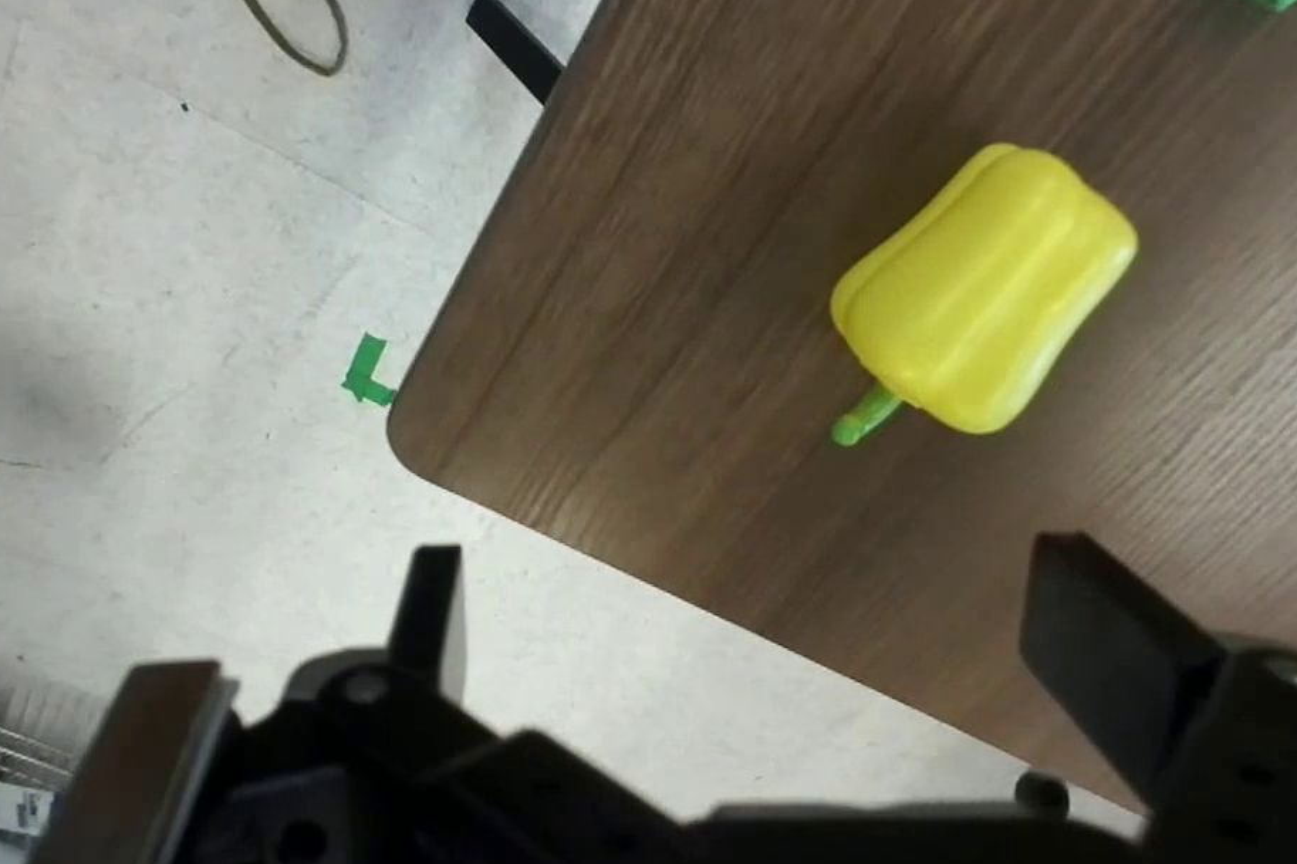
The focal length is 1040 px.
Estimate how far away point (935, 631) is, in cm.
32.3
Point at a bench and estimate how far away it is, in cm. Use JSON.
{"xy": [647, 363], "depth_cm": 28.0}
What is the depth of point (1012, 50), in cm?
23.4
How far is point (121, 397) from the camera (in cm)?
115.8
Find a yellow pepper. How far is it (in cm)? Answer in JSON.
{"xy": [985, 293], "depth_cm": 21.8}
